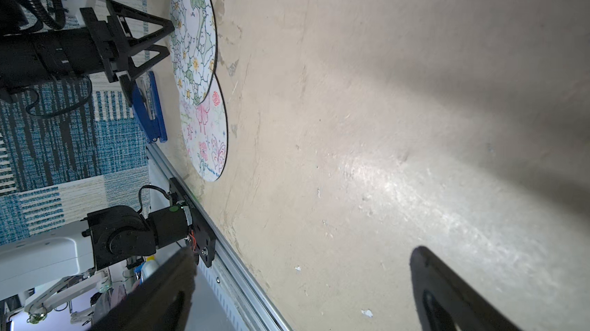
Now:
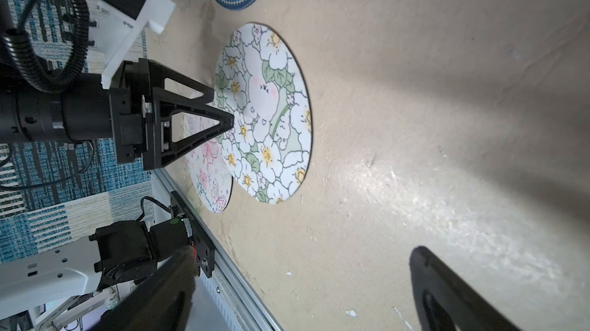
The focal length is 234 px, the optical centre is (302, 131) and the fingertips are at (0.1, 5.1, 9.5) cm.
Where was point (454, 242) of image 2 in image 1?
[496, 247]
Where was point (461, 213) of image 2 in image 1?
[508, 217]
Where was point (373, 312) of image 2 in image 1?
[392, 314]
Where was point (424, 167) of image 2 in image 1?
[468, 165]
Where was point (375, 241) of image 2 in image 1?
[401, 241]
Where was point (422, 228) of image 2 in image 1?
[459, 231]
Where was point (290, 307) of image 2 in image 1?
[297, 302]
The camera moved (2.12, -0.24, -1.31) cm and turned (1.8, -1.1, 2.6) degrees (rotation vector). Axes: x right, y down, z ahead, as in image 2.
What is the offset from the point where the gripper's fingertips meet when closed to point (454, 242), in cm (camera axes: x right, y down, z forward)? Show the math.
Match in image 1: (496, 247)
Lens distortion: small
With the camera's turn undone = (496, 247) rotated by (-1.8, 1.1, -2.6) degrees = (512, 249)
Shift in x = 512 - 454 = 58 px
Pixels from centre = 512 - 302 = 210 px
Depth = (focal length · move right - pixels from centre · move ahead) / shift = (234 · 2.12 - 210 · (-1.31)) / 58 = (496.08 - (-275.1)) / 58 = 771.18 / 58 = 13.3 cm
Right of the camera ≈ 8.6 cm
Down from the camera ≈ 5.9 cm
Offset = (right, down, depth) - fingertips = (8.6, 5.9, 13.3) - (0.1, 5.1, 9.5) = (8.5, 0.8, 3.8) cm
Between the fingers? no
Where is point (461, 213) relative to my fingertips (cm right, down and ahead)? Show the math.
Match in image 1: (508, 217)
Lens distortion: small
With the camera's turn undone = (508, 217) rotated by (-1.8, 1.1, -2.6) degrees = (523, 217)
Shift in x = 523 - 461 = 62 px
Pixels from centre = 523 - 302 = 221 px
Depth = (focal length · move right - pixels from centre · move ahead) / shift = (234 · 2.12 - 221 · (-1.31)) / 62 = (496.08 - (-289.51)) / 62 = 785.59 / 62 = 12.7 cm
Right of the camera ≈ 8.6 cm
Down from the camera ≈ 4.2 cm
Offset = (right, down, depth) - fingertips = (8.6, 4.2, 12.7) - (0.1, 5.1, 9.5) = (8.5, -0.9, 3.2) cm
Between the fingers? no
